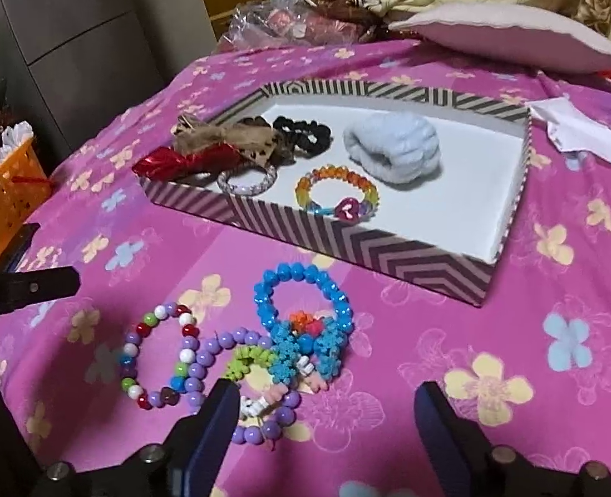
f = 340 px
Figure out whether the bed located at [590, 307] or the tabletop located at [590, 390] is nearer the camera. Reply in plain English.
Looks like the tabletop.
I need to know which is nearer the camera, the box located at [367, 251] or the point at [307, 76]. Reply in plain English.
The box located at [367, 251] is the nearer one.
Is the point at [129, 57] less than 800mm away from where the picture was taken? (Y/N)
N
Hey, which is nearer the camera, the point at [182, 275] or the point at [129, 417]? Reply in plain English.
the point at [129, 417]
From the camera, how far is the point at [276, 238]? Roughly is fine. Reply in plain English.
Looks like 244mm.
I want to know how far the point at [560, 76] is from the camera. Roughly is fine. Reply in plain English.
Depth: 409mm.
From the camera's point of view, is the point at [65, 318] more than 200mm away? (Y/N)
Y
